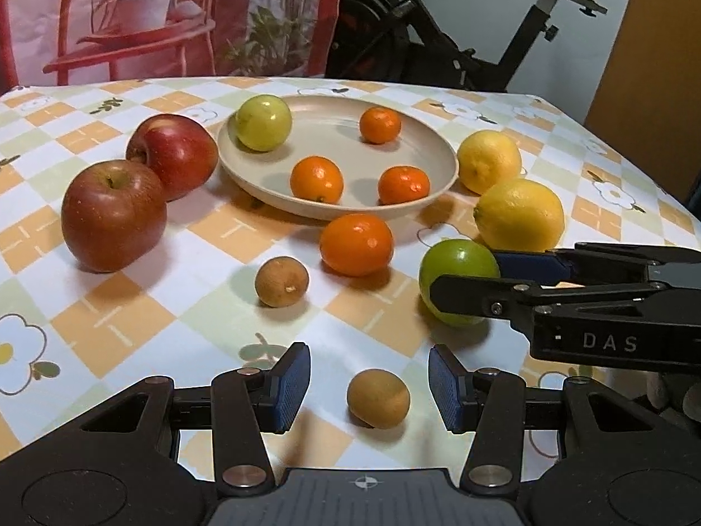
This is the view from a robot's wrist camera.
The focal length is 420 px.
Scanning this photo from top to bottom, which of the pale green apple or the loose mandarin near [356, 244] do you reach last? the loose mandarin
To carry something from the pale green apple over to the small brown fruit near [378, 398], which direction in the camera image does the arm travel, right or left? right
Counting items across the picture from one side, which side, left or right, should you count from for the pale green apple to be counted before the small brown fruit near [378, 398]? left
